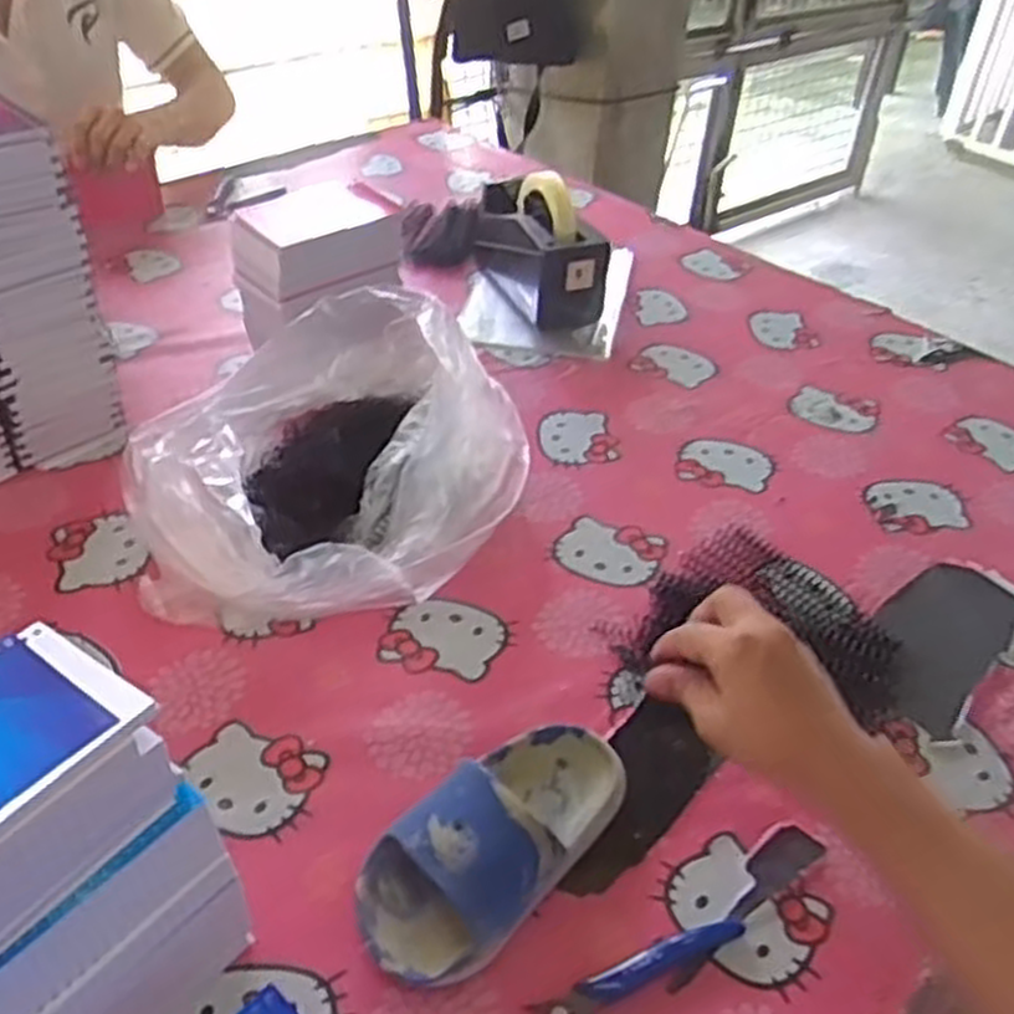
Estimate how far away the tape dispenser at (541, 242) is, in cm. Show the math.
Edges: (543, 170), (543, 333)
Real span ≈ 17.5 cm
Span in the image = 333 - 170 = 163 px
Focal length ≈ 940 px
Depth = focal length · real span / span in the image = 940 · 17.5 / 163 = 100.9 cm
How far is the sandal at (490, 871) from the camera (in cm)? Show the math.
Edges: (584, 728), (378, 966)
Real span ≈ 17.1 cm
Span in the image = √((584 - 378)² + (966 - 728)²) = 315 px
Depth = focal length · real span / span in the image = 940 · 17.1 / 315 = 51.0 cm
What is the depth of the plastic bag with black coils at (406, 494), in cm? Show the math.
Edges: (146, 609), (486, 371)
Real span ≈ 31.4 cm
Span in the image = √((486 - 146)² + (609 - 371)²) = 415 px
Depth = focal length · real span / span in the image = 940 · 31.4 / 415 = 71.1 cm
